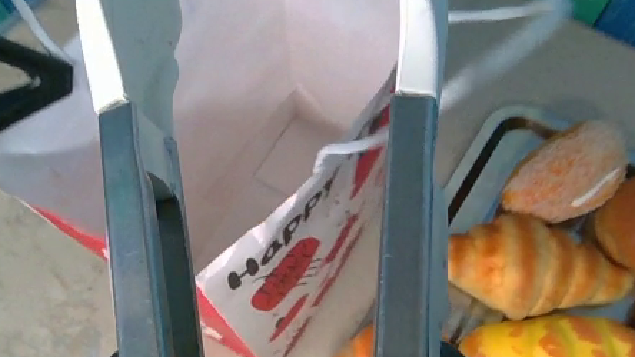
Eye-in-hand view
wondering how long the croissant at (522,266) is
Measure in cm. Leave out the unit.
11
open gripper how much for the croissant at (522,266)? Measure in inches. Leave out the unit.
3
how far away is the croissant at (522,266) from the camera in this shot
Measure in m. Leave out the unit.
0.41
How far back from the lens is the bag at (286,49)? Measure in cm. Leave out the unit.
42
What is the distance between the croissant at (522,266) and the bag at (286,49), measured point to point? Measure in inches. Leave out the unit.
9
